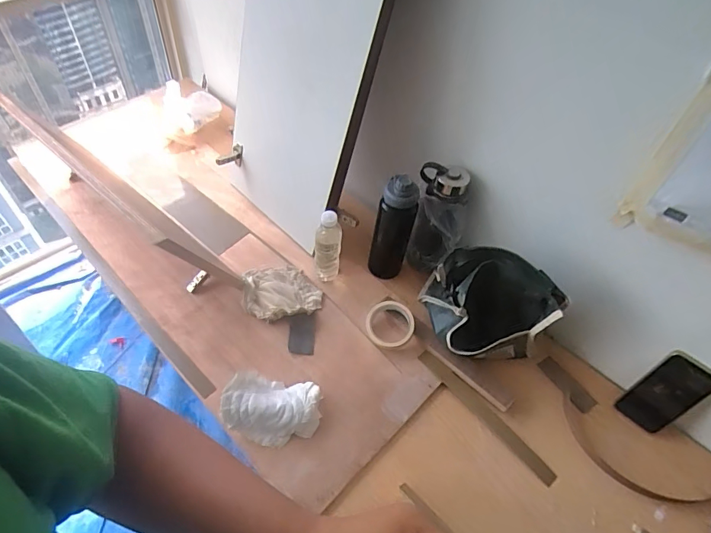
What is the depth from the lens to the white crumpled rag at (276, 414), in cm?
78.0
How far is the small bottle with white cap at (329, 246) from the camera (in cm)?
93.8
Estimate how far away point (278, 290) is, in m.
0.936
